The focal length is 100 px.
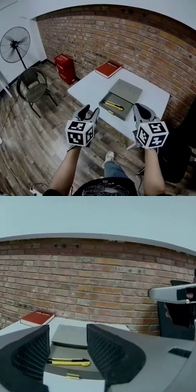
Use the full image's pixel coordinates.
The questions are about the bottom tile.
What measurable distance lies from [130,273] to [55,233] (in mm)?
656

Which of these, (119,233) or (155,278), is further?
(155,278)

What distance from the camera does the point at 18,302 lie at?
2.308 ft

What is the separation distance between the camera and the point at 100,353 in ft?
0.284

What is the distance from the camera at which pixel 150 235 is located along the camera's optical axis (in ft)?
2.078

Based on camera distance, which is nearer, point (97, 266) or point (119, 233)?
point (119, 233)

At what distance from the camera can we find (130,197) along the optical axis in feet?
1.906

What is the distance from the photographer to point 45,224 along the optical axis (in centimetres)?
53.7

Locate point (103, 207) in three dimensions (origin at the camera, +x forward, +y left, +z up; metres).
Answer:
(0.570, -0.081, 0.625)

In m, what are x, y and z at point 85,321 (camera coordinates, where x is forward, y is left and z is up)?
(0.783, 0.092, -0.224)

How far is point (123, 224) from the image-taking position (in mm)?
603

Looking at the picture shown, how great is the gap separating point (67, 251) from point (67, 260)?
7.8cm

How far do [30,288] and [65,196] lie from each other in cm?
84.8

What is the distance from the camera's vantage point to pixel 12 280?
674 mm

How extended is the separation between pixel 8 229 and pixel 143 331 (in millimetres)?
1485

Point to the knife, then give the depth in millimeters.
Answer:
[68, 363], 330 millimeters

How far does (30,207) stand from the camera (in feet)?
1.614
